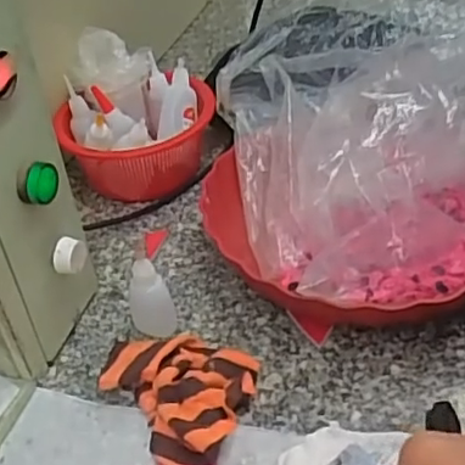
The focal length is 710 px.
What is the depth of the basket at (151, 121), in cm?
67.0
